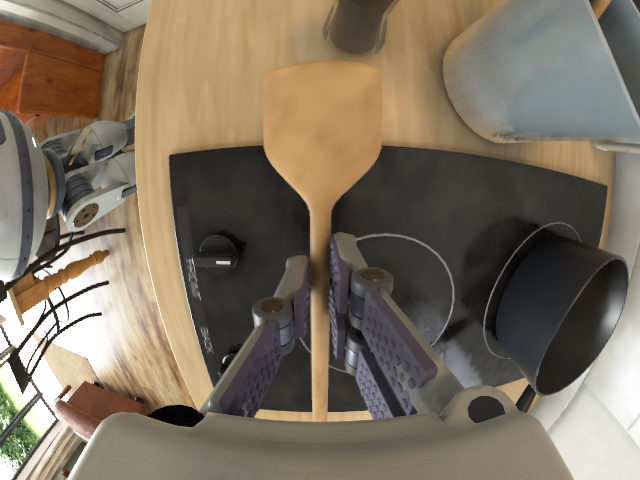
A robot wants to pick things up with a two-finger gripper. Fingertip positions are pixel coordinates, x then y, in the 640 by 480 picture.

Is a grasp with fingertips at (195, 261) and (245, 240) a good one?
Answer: Yes

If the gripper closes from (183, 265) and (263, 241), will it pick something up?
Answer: Yes

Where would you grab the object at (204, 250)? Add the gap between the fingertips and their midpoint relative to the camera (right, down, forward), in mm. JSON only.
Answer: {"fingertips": [[190, 259], [253, 246]], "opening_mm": 60, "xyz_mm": [-81, 11, 200]}

